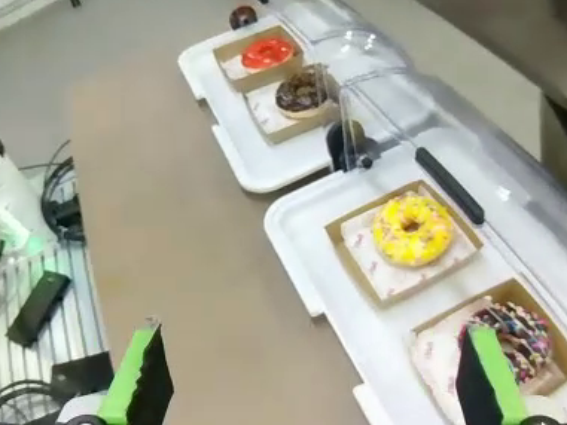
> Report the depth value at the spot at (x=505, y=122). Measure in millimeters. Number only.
1929
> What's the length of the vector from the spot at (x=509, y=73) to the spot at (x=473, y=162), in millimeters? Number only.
1935
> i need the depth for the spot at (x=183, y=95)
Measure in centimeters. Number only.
95.8
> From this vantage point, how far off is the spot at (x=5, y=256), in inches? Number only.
38.2
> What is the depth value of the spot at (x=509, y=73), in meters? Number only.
2.129
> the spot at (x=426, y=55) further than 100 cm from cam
yes
